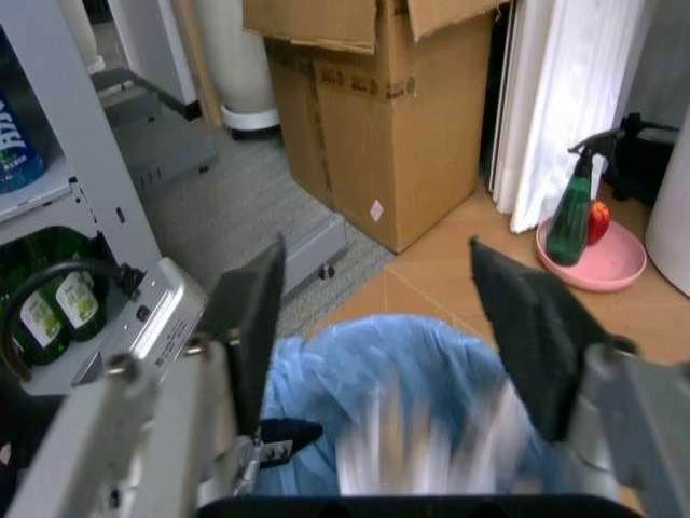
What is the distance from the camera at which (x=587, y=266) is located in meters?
0.786

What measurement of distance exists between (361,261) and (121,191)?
1.785 feet

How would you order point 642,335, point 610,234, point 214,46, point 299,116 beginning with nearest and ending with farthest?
point 642,335 → point 610,234 → point 299,116 → point 214,46

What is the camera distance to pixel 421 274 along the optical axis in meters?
0.846

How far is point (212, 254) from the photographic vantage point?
1009 mm

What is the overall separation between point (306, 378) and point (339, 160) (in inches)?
29.45

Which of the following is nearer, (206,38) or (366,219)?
(366,219)

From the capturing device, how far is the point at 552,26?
0.697 metres

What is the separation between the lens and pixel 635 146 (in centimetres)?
98.0

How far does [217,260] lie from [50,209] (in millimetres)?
517

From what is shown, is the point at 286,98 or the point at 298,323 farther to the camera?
the point at 286,98

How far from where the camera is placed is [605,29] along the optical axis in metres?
0.684

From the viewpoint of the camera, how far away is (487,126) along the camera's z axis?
39.94 inches

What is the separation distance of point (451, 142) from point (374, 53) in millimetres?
291

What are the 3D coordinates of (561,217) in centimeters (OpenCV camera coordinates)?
(48.9, -7.9, 77.1)

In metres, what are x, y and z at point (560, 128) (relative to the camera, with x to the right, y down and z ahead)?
(0.492, -0.228, 0.778)

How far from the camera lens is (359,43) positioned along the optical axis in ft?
2.269

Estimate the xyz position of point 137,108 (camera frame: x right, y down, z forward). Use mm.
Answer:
(-1123, -648, 1928)

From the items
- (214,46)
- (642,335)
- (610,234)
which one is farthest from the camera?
(214,46)

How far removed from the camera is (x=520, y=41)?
2.575ft

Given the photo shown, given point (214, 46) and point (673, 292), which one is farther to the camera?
point (214, 46)

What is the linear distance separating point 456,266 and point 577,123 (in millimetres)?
348

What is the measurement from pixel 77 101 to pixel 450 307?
2.287 ft
